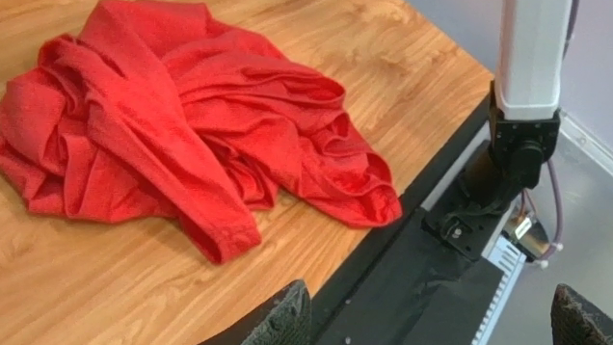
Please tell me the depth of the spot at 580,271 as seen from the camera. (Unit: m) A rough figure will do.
0.69 m
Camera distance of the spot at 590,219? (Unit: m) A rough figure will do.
0.77 m
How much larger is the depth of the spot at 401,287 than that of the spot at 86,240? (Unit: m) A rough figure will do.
0.08 m
